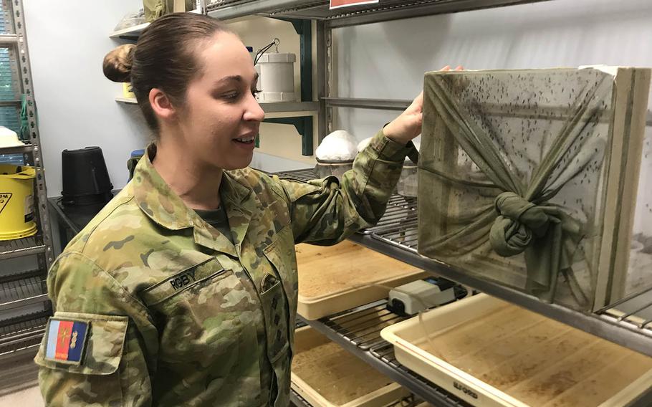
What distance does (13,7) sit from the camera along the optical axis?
8.46ft

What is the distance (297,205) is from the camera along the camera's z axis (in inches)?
50.8

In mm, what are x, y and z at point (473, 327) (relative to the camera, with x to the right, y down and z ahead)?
(384, 321, 1345)

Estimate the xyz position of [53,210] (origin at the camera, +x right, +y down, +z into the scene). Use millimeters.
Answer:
(-1652, 41, 3139)

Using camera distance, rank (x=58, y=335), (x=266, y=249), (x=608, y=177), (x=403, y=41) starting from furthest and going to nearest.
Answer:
(x=403, y=41) > (x=266, y=249) > (x=58, y=335) > (x=608, y=177)

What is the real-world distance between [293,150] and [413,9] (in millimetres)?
962

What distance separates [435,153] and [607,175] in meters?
0.33

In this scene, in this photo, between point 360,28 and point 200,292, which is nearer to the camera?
point 200,292

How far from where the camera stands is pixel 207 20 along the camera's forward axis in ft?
3.31

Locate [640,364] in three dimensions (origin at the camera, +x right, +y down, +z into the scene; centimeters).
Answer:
(71, 36, 117)

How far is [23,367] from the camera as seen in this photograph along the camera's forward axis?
9.16ft

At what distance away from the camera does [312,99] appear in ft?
7.20

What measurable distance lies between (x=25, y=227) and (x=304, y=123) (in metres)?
1.58

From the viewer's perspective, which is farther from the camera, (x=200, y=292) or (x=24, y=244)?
(x=24, y=244)

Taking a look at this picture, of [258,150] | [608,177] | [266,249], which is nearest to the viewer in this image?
[608,177]

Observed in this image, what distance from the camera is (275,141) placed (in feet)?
8.47

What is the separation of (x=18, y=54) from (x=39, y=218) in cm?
88

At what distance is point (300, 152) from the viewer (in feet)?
7.86

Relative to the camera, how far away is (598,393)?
1.08 m

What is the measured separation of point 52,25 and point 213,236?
262 centimetres

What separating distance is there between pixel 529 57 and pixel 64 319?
125 cm

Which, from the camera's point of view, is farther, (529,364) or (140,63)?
(529,364)

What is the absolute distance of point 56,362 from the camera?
2.88 ft
